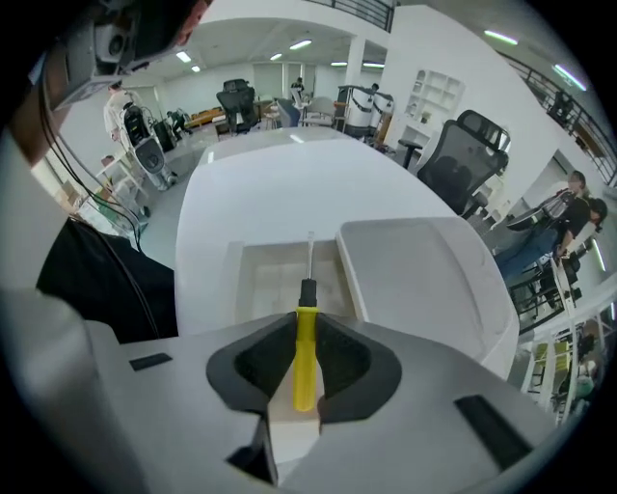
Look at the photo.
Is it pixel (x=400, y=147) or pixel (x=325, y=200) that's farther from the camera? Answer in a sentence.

It's pixel (x=400, y=147).

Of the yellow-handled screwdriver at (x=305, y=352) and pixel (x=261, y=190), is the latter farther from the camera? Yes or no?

yes

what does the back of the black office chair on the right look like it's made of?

it looks like black mesh fabric.

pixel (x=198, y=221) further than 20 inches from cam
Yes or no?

no

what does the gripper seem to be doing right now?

it seems to be holding a screwdriver over a white tray on a table, maybe to put it in or having just picked it up.

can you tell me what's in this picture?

a fisheye view from a gripper holding a yellow-handled screwdriver over a white table with a tray on it, in a bright, open room with office chairs, shelves and a few people in the background.

